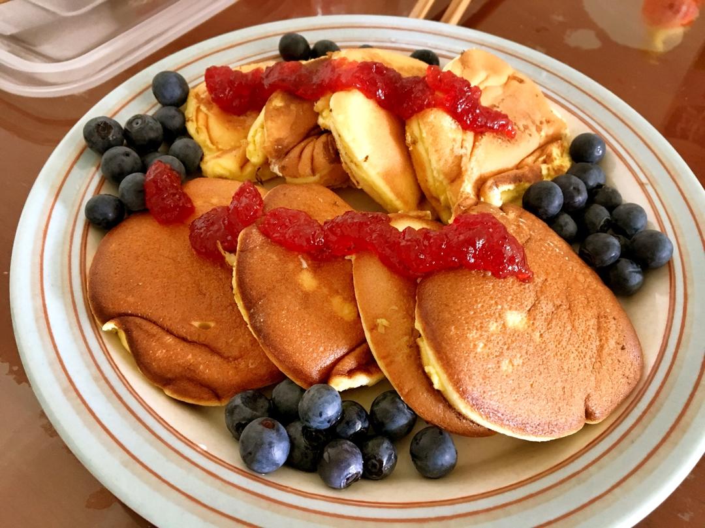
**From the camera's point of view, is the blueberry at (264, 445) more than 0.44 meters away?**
no

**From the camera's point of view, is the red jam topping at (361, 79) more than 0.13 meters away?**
yes

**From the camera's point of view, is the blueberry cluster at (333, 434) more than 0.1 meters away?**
yes

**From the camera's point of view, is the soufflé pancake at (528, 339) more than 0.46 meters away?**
no

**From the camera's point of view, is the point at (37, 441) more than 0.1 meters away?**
yes

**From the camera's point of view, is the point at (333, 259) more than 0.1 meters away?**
yes

